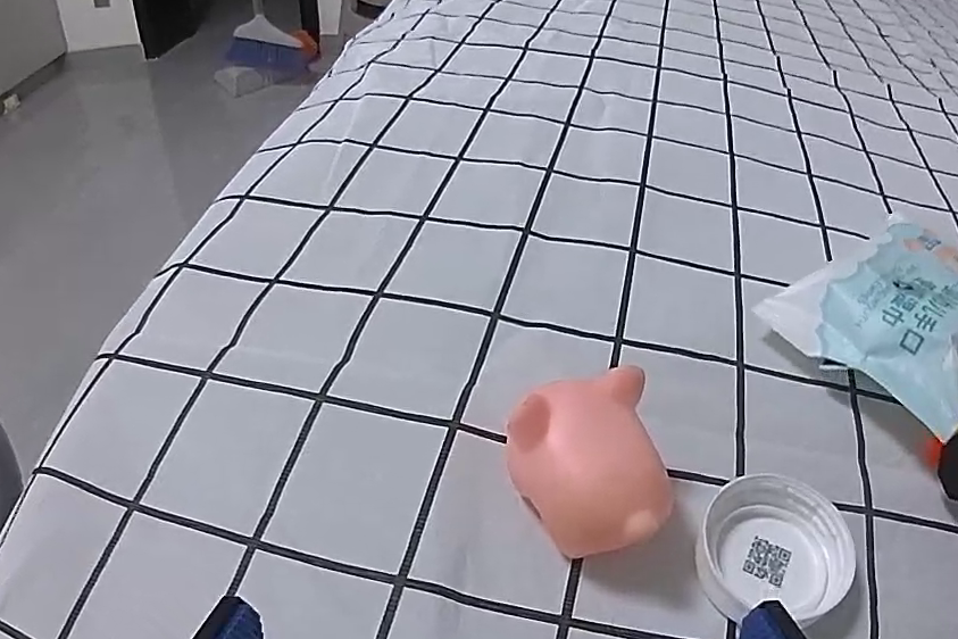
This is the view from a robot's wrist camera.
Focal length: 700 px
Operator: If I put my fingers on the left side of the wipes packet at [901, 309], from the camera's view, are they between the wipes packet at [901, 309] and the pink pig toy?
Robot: yes
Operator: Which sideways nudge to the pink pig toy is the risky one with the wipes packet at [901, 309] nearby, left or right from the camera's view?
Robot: right
